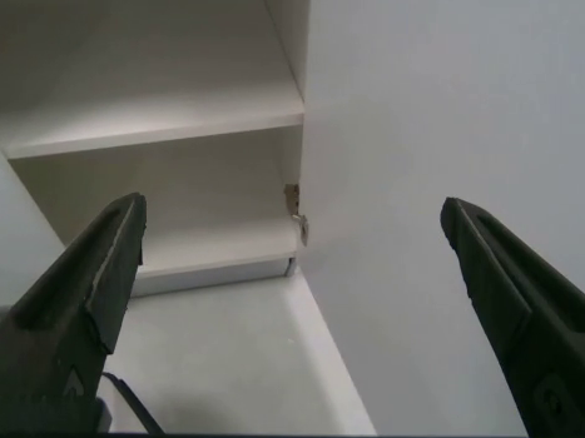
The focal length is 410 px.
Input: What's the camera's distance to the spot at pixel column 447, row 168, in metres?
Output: 0.281 m
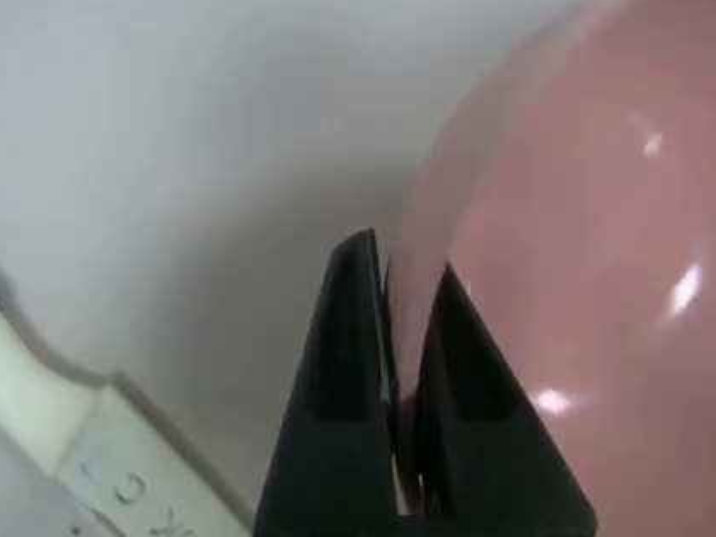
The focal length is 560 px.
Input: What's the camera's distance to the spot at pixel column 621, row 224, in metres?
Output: 0.140 m
